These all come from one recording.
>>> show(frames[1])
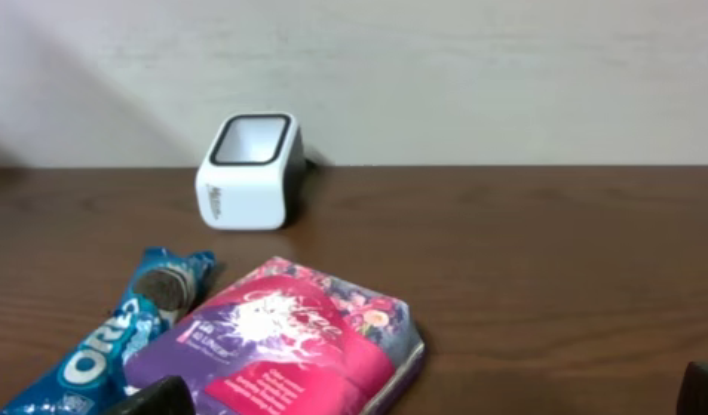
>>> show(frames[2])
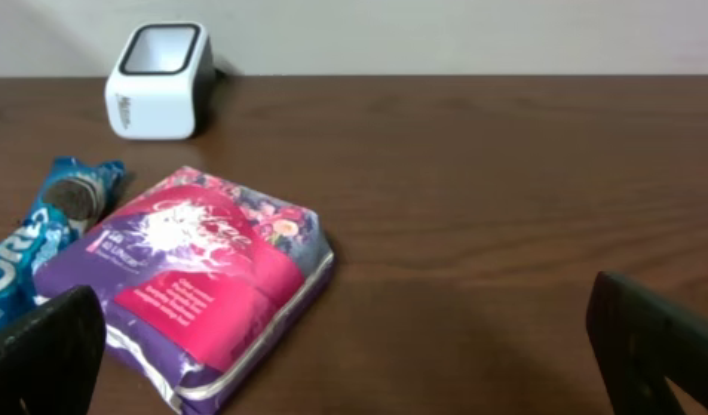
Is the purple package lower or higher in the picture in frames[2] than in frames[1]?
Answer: higher
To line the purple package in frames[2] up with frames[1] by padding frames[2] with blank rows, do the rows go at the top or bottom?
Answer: top
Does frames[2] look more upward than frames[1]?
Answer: no
